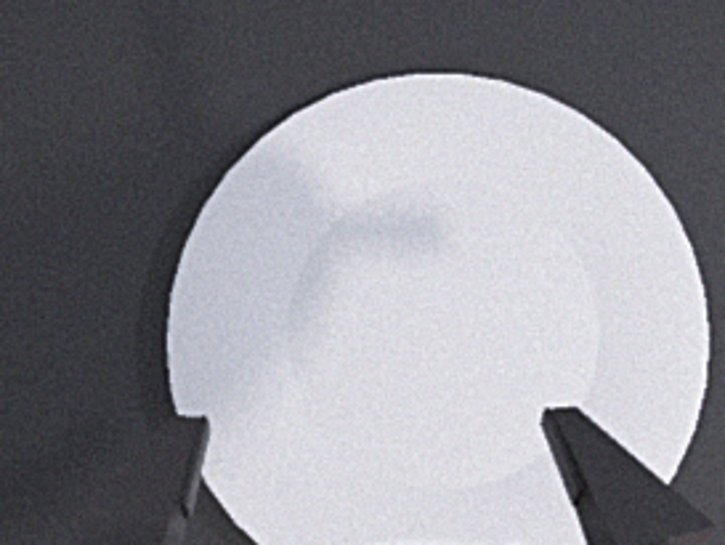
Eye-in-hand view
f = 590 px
So which is further, the plate seen at x=431, y=320 or the point at x=14, y=59?
the point at x=14, y=59
Distance from camera: which is greater, the point at x=651, y=102 or the point at x=500, y=413?
the point at x=651, y=102
From where the camera sits, does the point at x=551, y=541 lie nearer than the point at x=110, y=285? True or false?
true
What's the camera depth reading for the point at x=184, y=301?
~257 millimetres
Estimate the true distance between the point at x=110, y=285 and the plate seen at x=431, y=320.
~158 millimetres
